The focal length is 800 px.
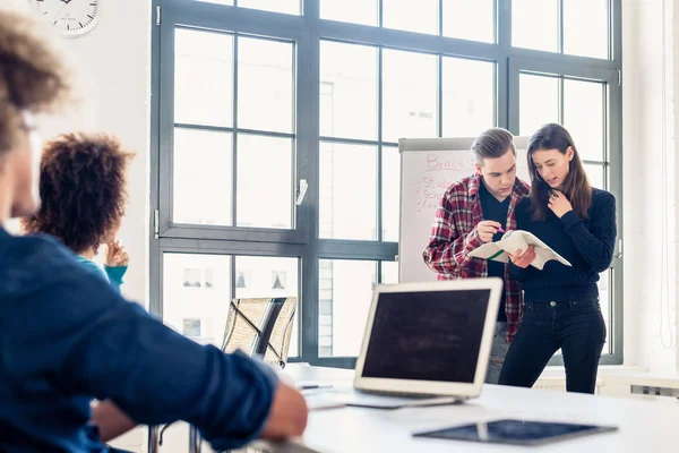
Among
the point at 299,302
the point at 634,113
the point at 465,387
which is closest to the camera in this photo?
the point at 465,387

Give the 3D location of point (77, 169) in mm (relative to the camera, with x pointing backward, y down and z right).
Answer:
(-1641, -118, -540)

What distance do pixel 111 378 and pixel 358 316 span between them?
11.8 feet

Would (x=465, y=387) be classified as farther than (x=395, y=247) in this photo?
No

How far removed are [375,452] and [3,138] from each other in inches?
21.4

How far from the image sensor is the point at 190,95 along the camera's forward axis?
396 cm

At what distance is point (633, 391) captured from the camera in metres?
2.61

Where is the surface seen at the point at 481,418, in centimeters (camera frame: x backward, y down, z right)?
(-120, 29, 21)

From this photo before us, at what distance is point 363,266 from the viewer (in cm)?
427

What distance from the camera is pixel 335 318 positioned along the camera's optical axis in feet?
13.9

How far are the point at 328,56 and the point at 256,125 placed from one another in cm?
58

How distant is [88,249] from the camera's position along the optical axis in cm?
166

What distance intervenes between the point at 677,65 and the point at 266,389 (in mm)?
4417

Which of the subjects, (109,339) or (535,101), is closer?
(109,339)

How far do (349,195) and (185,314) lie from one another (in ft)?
3.52

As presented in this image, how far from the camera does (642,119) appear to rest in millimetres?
4805

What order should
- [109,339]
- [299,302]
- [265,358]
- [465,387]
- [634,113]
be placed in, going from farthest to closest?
[634,113] > [299,302] > [265,358] > [465,387] > [109,339]

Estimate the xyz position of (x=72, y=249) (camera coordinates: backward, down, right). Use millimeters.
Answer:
(-1640, 48, -549)

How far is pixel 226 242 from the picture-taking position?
13.0ft

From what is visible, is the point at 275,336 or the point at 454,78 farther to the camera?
the point at 454,78

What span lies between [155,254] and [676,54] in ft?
10.3

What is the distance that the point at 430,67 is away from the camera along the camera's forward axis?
4.50 meters

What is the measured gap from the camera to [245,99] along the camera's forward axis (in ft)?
13.3
